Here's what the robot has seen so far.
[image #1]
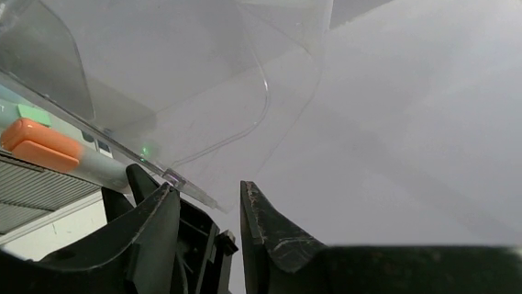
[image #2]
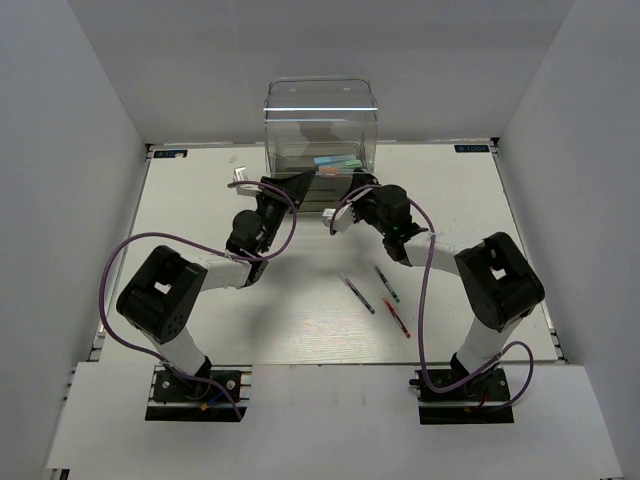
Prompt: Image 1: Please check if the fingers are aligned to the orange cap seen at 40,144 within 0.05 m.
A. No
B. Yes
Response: A.

